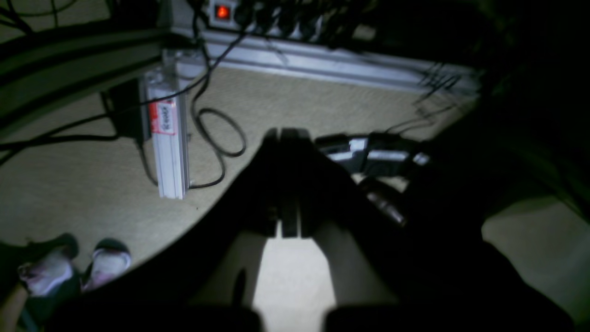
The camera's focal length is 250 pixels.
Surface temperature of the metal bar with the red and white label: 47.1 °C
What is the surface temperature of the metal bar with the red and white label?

Its surface temperature is 47.1 °C.

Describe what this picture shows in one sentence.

A dim view from above shows a dark gripper over a pale floor, with black cables, metal bars, a power strip with a glowing red switch, and a person's feet at the lower left.

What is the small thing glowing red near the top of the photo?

It is a lit switch on a power strip.

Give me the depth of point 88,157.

31.0 inches.

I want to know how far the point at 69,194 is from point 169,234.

Around 13.5 inches, point to point.

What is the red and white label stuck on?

It is on a silver metal bar.

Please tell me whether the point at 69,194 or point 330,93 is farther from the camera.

The point at 69,194, I'd say.

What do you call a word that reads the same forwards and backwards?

A palindrome

